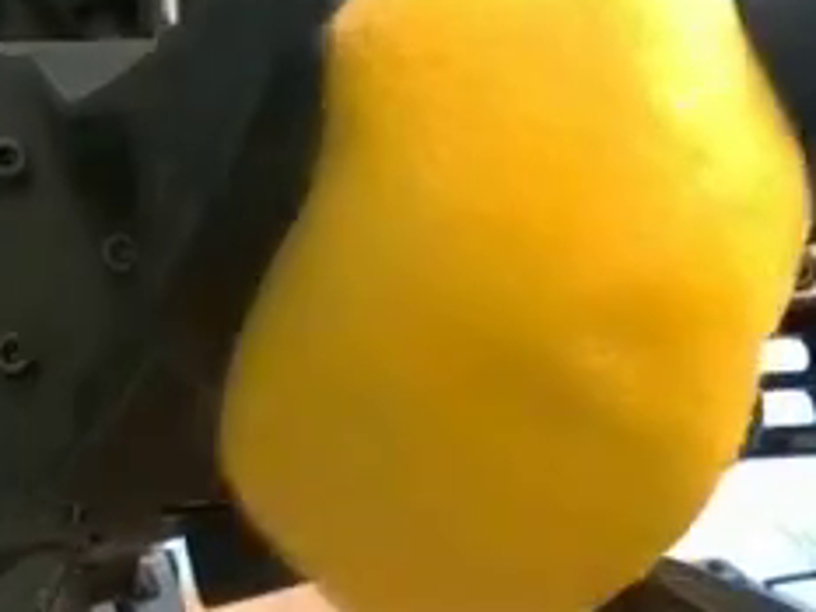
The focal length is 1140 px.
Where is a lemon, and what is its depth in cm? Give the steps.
Pixel: (527, 264)
Edges: (301, 212), (761, 350)
Apparent size = √((761 − 301)² + (350 − 212)²) = 480 px
True size ≈ 3.7 cm
Depth = focal length × true size / apparent size = 1140 × 3.7 / 480 = 8.8 cm
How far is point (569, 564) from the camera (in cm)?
9.3
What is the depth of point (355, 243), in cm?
8.6
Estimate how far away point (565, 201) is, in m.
0.080
